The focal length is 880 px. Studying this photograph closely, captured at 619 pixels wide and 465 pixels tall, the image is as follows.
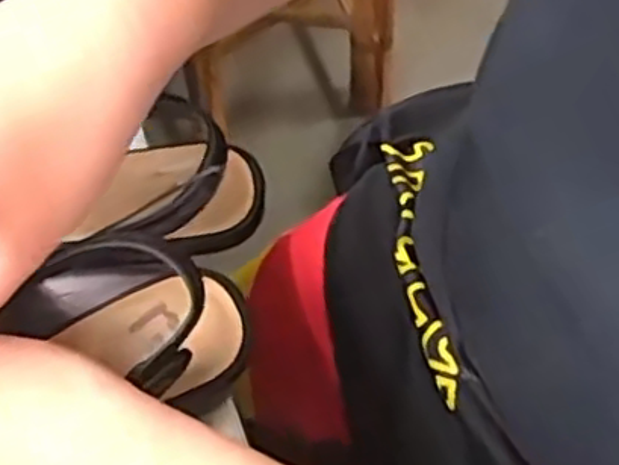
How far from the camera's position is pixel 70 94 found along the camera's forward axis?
0.919ft

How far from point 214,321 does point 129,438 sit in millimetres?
95

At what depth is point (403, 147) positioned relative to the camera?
544 mm

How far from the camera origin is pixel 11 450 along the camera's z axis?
0.273 metres

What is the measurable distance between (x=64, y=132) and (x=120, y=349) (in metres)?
0.116

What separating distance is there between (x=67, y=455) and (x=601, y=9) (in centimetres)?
22.1

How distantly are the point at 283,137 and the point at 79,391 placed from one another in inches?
42.98

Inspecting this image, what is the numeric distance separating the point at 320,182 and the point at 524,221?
100.0 cm

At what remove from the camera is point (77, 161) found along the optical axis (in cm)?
28.7

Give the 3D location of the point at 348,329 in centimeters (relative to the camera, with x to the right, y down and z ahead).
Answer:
(2.1, 5.5, 52.5)

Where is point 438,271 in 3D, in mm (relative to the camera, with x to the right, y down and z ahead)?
(62, 18, 451)

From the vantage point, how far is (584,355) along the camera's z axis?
34.5 centimetres

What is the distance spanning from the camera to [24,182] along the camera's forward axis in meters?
0.278

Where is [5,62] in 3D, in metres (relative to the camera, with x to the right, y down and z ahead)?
(-0.100, -0.055, 0.276)

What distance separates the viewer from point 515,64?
14.18 inches

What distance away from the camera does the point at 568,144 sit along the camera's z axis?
1.083ft

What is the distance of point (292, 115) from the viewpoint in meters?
1.370
